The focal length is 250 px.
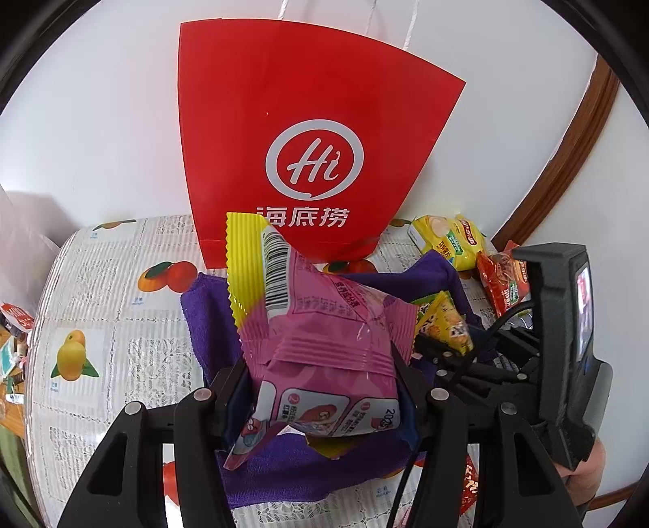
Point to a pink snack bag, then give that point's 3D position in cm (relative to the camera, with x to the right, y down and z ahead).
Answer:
(325, 325), at (0.2, 1.5, 8.7)

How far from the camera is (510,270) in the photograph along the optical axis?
0.342 meters

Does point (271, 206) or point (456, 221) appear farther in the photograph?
point (456, 221)

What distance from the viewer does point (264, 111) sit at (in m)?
0.145

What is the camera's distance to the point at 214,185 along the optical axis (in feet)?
0.637

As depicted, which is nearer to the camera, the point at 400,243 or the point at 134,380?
the point at 134,380

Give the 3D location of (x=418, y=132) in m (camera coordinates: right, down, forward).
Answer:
(0.088, -0.133, 0.180)

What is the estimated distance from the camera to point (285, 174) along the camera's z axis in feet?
0.654

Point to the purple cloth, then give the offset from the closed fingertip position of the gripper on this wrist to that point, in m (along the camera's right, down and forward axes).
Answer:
[207,309], offset (-0.108, -0.008, 0.092)

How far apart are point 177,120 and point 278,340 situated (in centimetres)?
30.1

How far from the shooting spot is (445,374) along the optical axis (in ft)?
0.454

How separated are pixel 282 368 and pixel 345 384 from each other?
21mm

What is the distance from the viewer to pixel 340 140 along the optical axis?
0.585ft

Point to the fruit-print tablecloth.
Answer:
(102, 284)

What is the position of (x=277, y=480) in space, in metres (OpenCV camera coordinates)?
(-0.034, 0.164, 0.156)

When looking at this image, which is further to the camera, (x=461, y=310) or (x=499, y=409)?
(x=461, y=310)

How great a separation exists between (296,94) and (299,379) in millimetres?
175

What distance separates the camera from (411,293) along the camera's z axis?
313 mm

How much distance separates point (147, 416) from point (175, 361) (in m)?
0.181

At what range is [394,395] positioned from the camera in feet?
0.261
